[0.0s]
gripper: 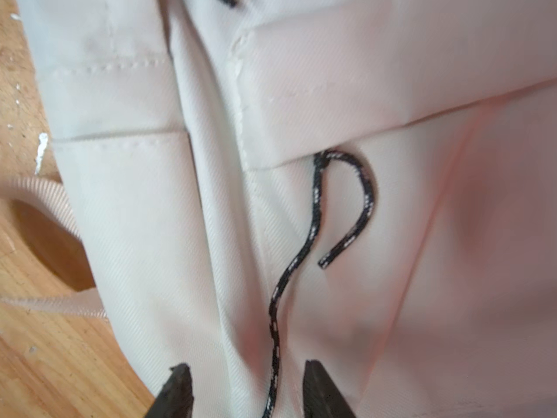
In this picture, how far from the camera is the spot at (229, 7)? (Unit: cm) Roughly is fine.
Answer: Roughly 9cm
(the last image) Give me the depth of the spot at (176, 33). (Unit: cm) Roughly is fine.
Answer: Roughly 9cm
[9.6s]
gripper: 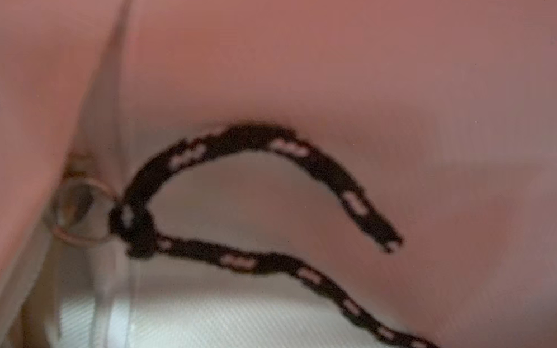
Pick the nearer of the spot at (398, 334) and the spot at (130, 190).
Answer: The spot at (130, 190)
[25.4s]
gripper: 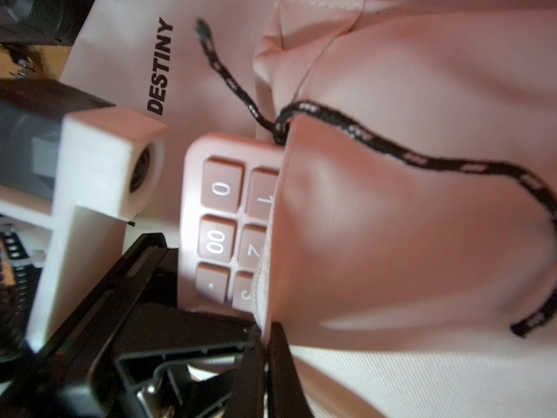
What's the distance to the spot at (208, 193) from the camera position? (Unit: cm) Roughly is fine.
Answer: Roughly 9cm
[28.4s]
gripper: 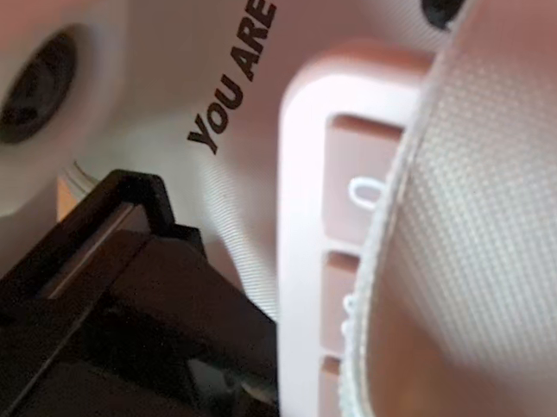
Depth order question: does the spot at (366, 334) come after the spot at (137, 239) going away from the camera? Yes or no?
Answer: No
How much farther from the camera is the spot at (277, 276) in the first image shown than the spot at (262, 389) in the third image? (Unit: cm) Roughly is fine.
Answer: 6cm
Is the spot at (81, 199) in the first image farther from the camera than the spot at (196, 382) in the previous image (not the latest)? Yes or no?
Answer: No
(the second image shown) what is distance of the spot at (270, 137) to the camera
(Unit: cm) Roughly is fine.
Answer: Roughly 9cm
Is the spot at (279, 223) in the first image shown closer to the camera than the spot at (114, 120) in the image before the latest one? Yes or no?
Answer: No
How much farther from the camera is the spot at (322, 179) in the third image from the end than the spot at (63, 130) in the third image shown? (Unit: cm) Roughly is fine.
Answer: 3cm
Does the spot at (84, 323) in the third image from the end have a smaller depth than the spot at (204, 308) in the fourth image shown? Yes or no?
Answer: Yes
